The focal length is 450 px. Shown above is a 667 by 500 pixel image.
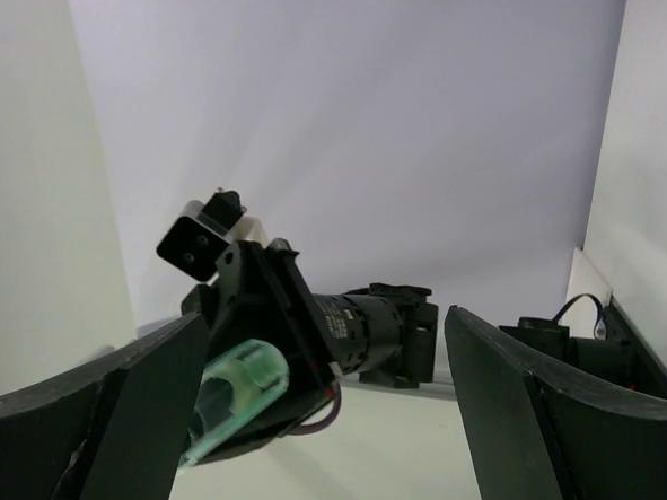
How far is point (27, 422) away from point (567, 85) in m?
0.763

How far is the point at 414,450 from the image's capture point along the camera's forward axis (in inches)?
36.33

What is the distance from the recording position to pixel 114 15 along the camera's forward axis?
797 mm

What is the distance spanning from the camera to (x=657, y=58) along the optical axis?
1.580ft

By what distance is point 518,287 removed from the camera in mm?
782

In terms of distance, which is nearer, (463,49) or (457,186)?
(463,49)

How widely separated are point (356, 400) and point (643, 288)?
1.951 ft

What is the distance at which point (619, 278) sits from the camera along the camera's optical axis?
1.803 ft

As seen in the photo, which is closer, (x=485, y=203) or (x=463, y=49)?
(x=463, y=49)

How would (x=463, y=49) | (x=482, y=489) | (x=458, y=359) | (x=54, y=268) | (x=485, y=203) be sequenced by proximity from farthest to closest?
(x=54, y=268) → (x=485, y=203) → (x=463, y=49) → (x=458, y=359) → (x=482, y=489)

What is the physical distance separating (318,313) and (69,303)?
1012 mm

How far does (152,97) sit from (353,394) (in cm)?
69.6

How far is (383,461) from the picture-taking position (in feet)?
3.131

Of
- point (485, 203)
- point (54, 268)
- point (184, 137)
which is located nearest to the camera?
point (485, 203)

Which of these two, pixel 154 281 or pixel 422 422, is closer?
pixel 422 422

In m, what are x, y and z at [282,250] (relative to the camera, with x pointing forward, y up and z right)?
(0.261, 0.000, -0.029)

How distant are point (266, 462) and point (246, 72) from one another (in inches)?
33.66

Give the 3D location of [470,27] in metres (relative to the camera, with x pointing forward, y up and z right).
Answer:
(0.668, 0.334, 0.205)

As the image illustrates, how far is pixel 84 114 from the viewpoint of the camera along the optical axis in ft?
2.878

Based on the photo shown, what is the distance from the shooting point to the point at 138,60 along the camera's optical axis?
0.813 m

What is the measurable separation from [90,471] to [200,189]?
829 millimetres

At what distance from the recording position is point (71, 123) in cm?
89.1

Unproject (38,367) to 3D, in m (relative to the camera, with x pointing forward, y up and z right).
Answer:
(1.163, -0.307, -0.771)
